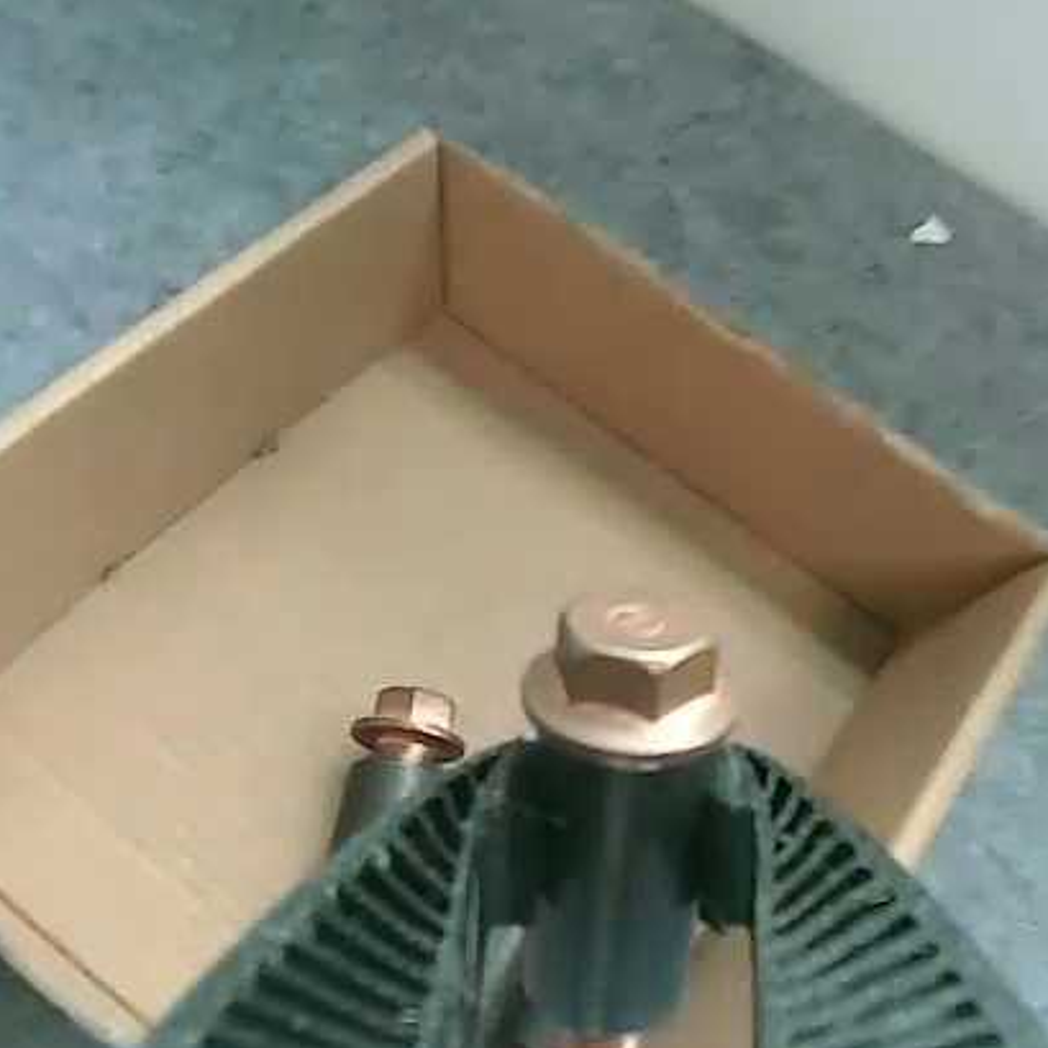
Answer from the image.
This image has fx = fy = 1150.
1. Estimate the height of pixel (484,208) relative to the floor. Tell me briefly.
It's 4.4 centimeters up.
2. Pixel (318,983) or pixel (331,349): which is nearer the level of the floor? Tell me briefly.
Pixel (331,349) is lower.
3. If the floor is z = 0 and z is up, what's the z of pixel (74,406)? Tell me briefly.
It's 5.0 centimeters up.
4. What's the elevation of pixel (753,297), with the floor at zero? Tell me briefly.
Its height is 0.0 centimeters.
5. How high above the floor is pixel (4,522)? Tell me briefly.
Its height is 3.7 centimeters.
